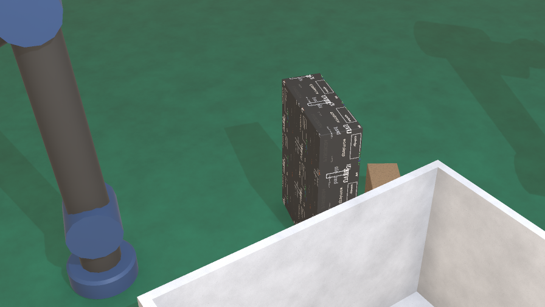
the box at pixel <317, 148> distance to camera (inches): 33.3
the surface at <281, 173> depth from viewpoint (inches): 45.1
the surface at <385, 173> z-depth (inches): 40.0
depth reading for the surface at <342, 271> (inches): 30.8
